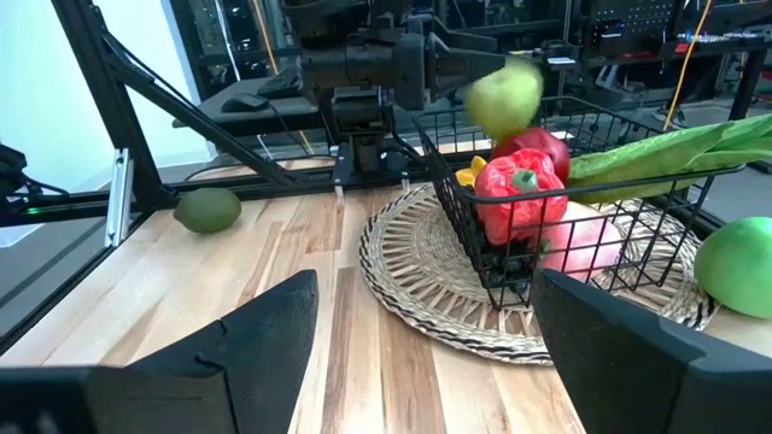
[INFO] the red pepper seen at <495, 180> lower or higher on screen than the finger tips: higher
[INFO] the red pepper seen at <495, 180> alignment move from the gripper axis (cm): right 7.0, down 2.7
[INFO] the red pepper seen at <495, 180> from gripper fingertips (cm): 22.1
